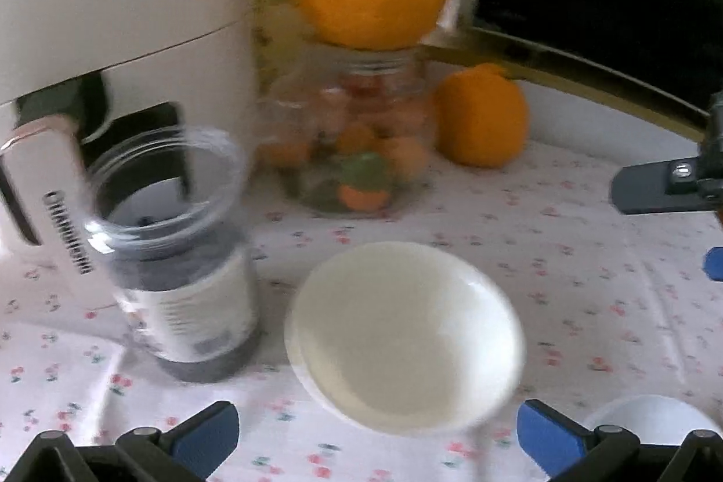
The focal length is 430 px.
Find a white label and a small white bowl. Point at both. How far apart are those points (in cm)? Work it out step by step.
White label: pixel (205, 319), depth ≈ 18.3 cm
Small white bowl: pixel (398, 334), depth ≈ 25.4 cm
Difference across the image ≈ 9.1 cm
Depth difference = 25.4 - 18.3 = 7.1 cm
Straight-line distance = √(difference across the image² + depth difference²) = √(9.1² + 7.1²) = 11.5 cm
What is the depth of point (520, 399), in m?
0.249
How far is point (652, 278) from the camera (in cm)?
34.2
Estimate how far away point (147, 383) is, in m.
0.217
